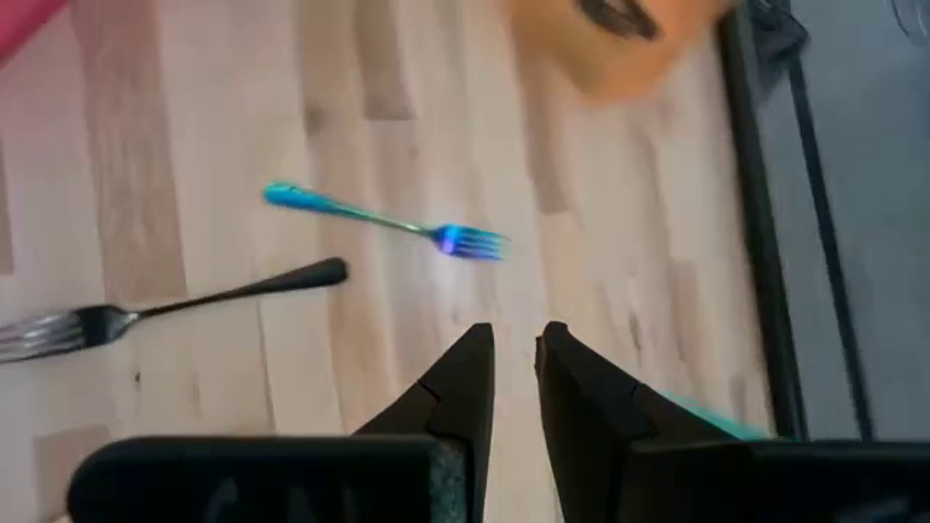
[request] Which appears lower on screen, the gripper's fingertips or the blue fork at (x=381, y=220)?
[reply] the gripper's fingertips
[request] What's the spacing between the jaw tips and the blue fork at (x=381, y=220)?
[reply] 26.3 cm
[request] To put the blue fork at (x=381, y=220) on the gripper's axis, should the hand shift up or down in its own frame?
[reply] down
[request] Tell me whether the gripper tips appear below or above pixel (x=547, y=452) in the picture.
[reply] above
